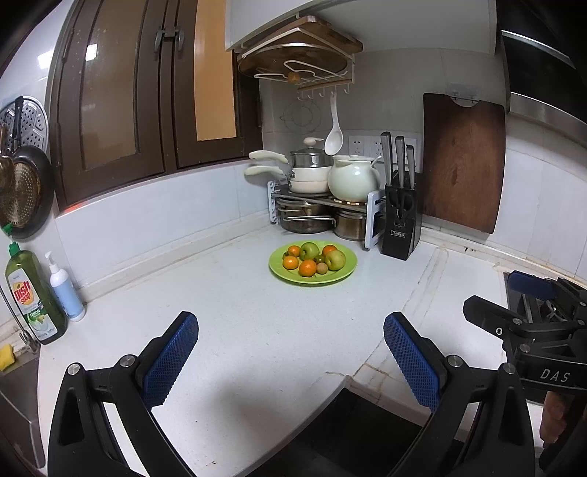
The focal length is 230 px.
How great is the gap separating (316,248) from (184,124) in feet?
1.871

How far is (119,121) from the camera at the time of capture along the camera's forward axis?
1.441 ft

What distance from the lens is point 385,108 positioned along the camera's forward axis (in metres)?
0.597

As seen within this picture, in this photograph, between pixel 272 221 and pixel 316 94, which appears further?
pixel 272 221

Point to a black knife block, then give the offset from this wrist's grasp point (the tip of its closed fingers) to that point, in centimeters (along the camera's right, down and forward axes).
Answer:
(401, 228), offset (29.7, -9.1, 42.3)

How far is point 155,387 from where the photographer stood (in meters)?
0.064

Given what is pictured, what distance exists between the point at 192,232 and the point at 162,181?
0.191 m

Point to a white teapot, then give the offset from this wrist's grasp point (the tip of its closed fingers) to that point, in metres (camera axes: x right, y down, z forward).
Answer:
(354,181), offset (0.172, -0.219, 0.449)

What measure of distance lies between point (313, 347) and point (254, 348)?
9.7cm

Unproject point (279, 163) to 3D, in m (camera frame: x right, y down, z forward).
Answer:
(-0.046, -0.320, 0.802)

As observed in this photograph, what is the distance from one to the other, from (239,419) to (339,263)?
392 millimetres

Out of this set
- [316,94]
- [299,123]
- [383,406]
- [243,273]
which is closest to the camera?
[383,406]

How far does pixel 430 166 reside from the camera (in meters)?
0.557

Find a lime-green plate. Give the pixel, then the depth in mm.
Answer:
(347, 271), 506 mm

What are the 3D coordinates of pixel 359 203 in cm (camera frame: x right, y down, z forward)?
(19.5, -12.9, 61.4)

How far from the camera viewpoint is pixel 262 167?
2.356 ft

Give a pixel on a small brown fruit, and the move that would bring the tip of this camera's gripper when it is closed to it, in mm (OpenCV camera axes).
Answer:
(322, 268), offset (72, 11, 391)

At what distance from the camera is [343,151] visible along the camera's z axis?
0.775 meters

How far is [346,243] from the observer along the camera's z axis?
0.693 meters

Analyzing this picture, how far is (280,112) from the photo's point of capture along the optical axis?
73.8cm

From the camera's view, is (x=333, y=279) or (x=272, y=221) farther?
(x=272, y=221)

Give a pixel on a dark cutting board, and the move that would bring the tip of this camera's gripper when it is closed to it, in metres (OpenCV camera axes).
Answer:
(464,165), offset (0.500, -0.277, 0.346)
